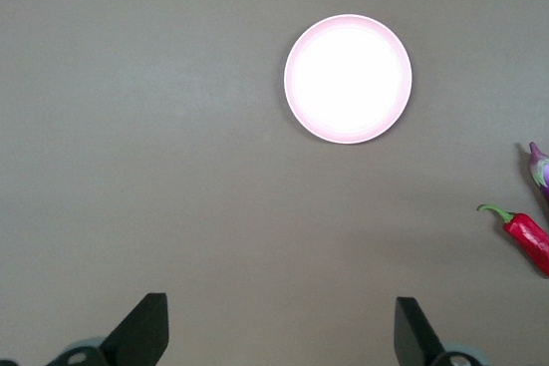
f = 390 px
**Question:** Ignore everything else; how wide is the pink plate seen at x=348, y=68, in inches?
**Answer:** 7.8 in

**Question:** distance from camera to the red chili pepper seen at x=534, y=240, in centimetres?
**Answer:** 61.0 cm

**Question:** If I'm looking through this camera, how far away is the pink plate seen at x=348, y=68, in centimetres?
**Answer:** 61.6 cm

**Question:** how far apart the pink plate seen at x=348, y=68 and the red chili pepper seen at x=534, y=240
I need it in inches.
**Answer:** 15.9 in

